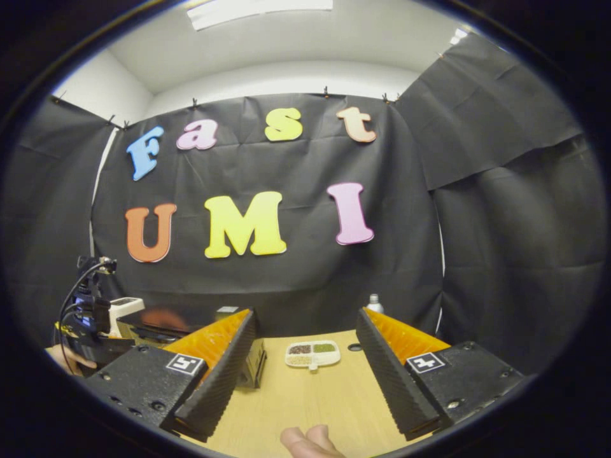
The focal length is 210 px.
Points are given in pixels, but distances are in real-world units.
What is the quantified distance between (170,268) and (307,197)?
2.301 ft

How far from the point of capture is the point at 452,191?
2.398ft

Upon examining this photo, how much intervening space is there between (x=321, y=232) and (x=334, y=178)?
0.927 ft

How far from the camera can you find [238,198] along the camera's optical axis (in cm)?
83.5

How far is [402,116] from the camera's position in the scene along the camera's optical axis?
942 mm

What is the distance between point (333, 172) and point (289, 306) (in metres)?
0.678

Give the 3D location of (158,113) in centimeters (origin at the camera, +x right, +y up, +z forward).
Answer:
(-94.1, 86.0, 84.7)

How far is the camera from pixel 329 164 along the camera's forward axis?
2.858ft

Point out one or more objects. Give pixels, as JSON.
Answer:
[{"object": "white wall", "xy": [102, 89]}, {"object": "ceiling light", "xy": [258, 10]}]

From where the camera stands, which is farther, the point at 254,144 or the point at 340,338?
the point at 254,144

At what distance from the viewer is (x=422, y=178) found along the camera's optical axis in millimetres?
890

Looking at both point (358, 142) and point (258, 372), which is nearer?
point (258, 372)

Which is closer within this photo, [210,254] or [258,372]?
[258,372]

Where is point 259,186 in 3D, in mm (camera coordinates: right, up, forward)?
(-198, 208, 850)

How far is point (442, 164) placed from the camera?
29.82 inches

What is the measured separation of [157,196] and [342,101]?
1148 millimetres

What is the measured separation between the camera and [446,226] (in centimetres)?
79.1

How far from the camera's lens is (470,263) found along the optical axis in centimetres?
64.7
